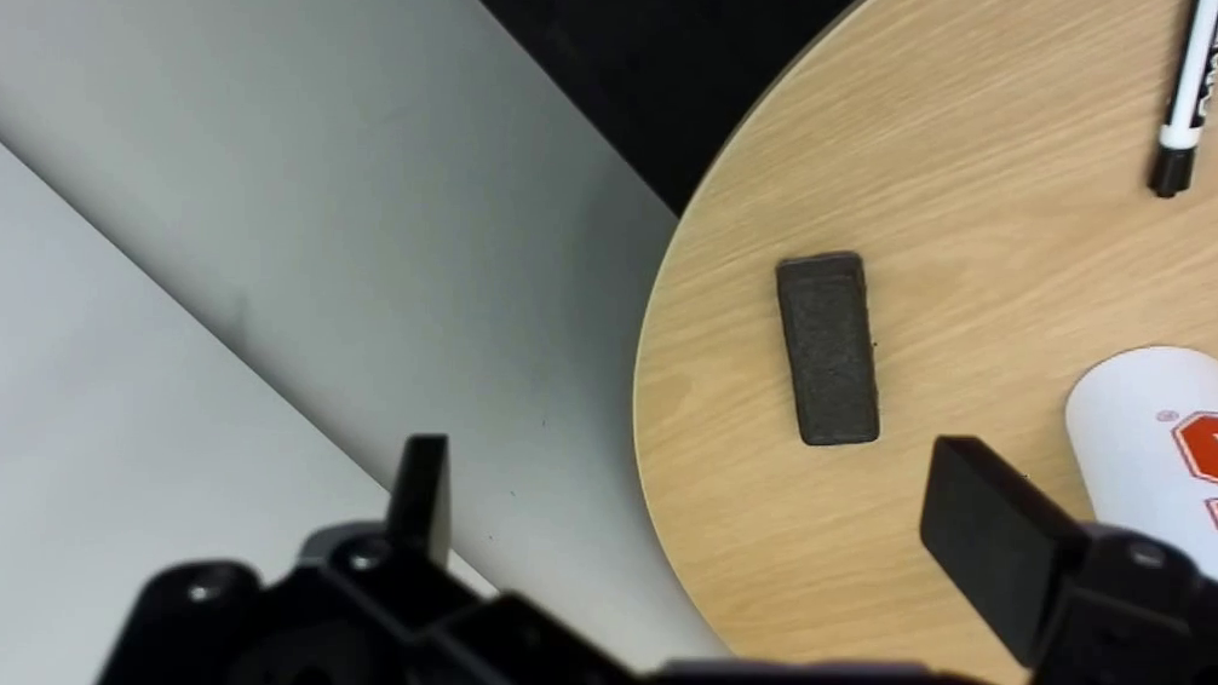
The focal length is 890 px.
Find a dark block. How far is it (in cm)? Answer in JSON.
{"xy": [828, 347], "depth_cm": 55.2}
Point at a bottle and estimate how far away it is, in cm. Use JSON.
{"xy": [1164, 452], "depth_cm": 45.3}
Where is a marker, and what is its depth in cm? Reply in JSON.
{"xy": [1199, 70], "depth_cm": 42.8}
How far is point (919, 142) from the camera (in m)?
0.500
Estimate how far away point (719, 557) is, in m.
0.703
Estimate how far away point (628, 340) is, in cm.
98.6
